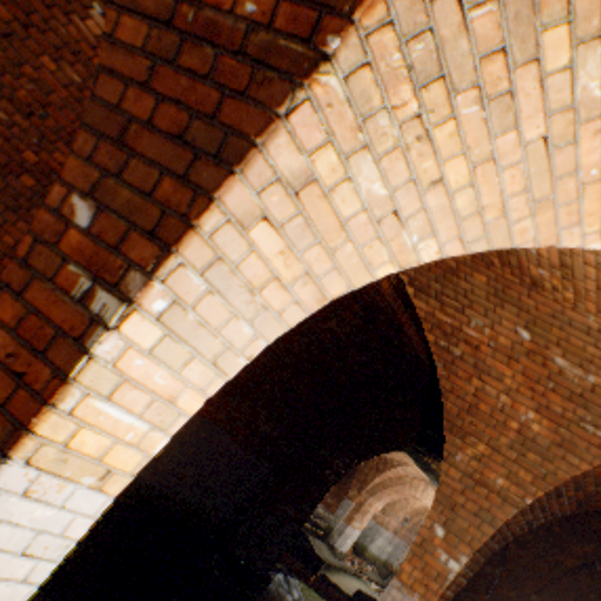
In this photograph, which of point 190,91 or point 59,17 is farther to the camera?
point 59,17

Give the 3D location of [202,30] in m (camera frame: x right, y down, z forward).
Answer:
(-0.25, -0.75, 2.17)

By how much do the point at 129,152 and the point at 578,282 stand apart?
10.9 ft

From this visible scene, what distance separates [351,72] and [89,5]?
457cm

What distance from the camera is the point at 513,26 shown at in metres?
1.93

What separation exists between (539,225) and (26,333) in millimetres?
1849

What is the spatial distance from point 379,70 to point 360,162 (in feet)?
0.95

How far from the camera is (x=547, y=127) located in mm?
2230

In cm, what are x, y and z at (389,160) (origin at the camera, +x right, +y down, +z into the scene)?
(30, -42, 219)

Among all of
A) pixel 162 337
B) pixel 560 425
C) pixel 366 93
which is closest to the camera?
pixel 366 93

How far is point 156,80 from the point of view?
7.42ft

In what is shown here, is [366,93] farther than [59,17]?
No

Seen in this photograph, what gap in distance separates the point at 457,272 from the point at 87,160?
3901 mm

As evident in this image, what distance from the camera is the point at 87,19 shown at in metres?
6.02

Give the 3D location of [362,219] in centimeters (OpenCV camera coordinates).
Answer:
(22, -25, 233)

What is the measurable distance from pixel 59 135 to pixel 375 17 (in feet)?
18.5

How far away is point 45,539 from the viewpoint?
2.20 m

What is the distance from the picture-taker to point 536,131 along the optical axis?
2.24m

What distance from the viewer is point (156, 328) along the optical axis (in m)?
2.12

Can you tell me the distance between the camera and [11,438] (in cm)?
201

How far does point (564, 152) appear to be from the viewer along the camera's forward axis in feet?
7.63

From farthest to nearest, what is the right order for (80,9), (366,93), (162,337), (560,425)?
(80,9) → (560,425) → (162,337) → (366,93)

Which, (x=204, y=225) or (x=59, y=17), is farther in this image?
(x=59, y=17)
